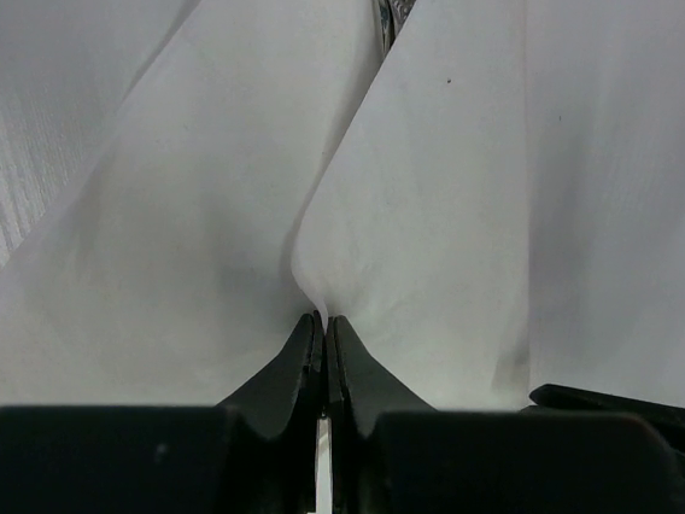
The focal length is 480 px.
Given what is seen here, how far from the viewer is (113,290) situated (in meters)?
0.13

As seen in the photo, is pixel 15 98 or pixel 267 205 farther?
pixel 267 205

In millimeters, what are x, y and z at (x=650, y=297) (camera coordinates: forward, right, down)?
(201, 131, 17)

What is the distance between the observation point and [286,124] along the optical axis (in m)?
0.13

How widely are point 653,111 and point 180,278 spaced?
6.55 inches

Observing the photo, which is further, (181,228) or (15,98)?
(181,228)

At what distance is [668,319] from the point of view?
0.694 feet

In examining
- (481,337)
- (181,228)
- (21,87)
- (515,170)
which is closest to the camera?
(21,87)

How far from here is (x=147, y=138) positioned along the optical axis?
0.12 meters

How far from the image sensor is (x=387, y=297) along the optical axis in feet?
0.52

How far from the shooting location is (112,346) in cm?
13.3

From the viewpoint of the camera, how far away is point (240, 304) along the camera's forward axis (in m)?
0.14

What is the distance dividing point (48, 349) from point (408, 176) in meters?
0.11

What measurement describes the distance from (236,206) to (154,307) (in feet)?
0.12

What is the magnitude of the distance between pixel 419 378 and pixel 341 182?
8.1 centimetres

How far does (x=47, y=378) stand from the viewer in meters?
0.13

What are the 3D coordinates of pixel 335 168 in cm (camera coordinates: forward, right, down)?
(13.6, -0.2, -2.5)

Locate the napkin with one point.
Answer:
(428, 222)
